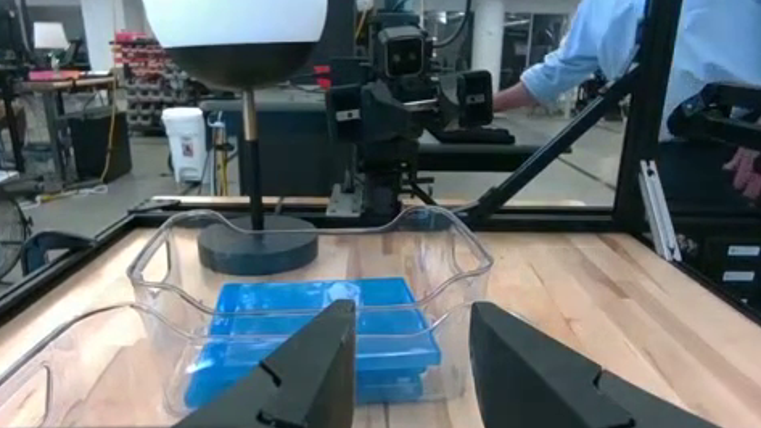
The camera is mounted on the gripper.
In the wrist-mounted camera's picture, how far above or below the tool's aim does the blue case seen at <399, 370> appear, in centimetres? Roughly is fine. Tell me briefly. 14 centimetres down relative to the gripper axis.
